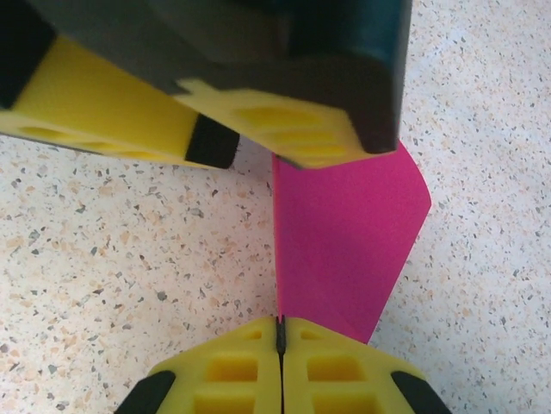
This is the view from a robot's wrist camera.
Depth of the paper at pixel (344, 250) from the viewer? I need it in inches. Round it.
About 6 in.
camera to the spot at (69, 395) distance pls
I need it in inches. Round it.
The depth is 4 in.
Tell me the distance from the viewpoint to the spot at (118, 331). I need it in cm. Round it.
12 cm from the camera.
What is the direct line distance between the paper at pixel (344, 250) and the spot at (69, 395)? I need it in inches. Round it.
5 in
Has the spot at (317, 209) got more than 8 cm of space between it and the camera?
Yes
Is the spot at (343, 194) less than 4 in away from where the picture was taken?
No
